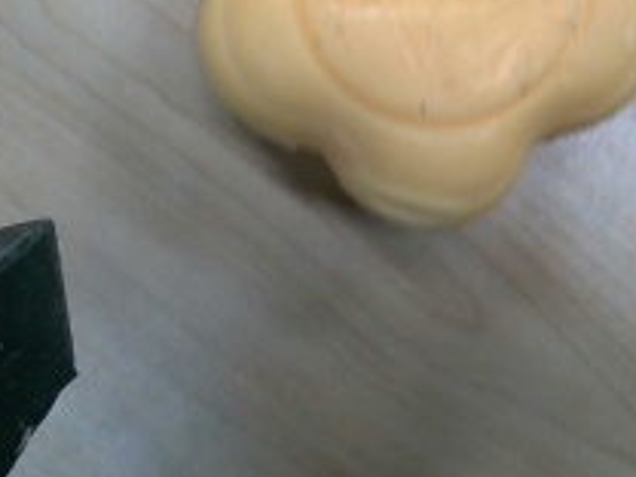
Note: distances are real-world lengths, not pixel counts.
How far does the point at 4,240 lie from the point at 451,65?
0.186 ft

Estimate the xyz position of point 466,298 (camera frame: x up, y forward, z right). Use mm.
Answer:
(-11, 123, 28)

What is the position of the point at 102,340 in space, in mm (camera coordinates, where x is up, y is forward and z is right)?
(-19, 125, -39)

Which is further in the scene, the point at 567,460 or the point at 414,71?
the point at 567,460

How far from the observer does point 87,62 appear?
0.382ft

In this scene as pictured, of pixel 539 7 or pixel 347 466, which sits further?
pixel 347 466

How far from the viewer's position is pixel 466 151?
0.083m

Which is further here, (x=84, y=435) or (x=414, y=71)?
(x=84, y=435)

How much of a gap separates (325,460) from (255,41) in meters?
0.081

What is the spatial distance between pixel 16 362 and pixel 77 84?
6.0 centimetres

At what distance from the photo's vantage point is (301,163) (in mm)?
119

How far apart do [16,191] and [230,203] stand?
3.8 cm

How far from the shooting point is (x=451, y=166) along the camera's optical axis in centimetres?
8.5

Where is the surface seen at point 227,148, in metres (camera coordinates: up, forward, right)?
(0.016, 0.119, -0.016)

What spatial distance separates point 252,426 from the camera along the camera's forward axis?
0.420ft

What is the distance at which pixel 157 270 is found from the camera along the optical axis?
12.3 cm

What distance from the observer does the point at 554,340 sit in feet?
0.408

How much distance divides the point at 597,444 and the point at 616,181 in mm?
51

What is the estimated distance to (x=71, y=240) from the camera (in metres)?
0.122

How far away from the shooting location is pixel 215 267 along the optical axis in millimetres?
123

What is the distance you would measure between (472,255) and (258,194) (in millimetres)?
41
